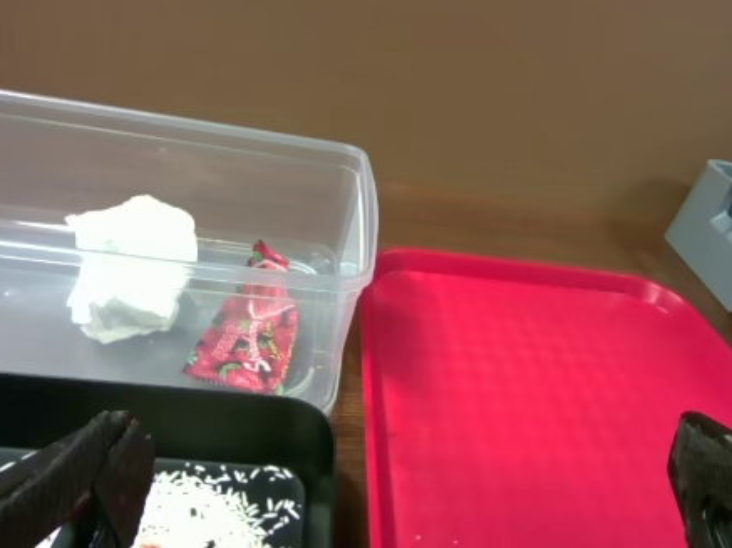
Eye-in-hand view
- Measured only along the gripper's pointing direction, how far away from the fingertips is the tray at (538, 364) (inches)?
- About 9.7 in.
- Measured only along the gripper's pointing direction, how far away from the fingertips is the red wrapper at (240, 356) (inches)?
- About 7.4 in.
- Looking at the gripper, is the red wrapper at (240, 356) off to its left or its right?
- Left.
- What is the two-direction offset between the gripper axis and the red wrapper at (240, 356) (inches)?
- 4.0 in to the left and 5.0 in down.
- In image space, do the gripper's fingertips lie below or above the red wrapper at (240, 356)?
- Below.
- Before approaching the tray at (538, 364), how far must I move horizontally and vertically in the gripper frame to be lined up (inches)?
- 3.6 in to the right and 6.9 in down.
